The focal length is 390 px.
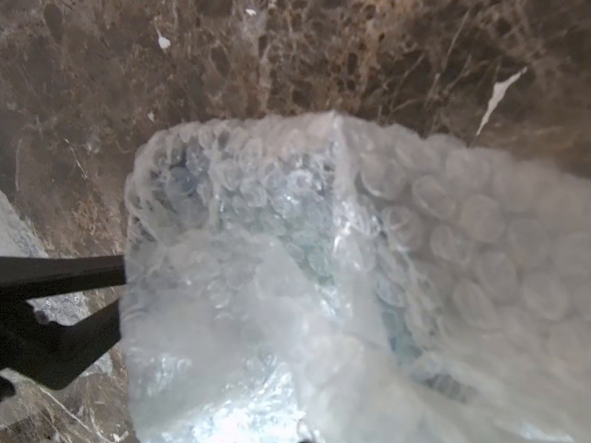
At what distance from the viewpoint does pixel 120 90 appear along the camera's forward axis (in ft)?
0.67

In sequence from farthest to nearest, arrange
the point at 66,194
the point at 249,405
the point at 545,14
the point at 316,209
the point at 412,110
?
the point at 66,194 → the point at 249,405 → the point at 316,209 → the point at 412,110 → the point at 545,14

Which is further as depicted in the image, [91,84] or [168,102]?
[91,84]

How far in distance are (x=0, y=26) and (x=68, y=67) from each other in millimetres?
69

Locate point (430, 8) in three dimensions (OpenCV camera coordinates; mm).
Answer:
(36, -52, 99)

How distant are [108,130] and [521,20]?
19.5cm

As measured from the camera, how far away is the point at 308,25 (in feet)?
0.41

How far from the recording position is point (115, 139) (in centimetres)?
21.8

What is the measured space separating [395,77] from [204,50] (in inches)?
3.21

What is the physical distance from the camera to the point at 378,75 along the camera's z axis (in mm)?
113

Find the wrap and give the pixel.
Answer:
[322, 254]

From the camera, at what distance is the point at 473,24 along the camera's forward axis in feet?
0.30

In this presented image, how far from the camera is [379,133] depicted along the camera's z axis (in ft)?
0.37

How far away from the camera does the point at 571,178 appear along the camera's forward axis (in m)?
0.08

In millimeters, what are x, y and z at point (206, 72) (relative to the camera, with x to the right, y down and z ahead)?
(-31, -52, 163)

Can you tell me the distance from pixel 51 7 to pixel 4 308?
13.8cm

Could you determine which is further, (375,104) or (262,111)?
(262,111)

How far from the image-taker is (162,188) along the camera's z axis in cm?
15.8
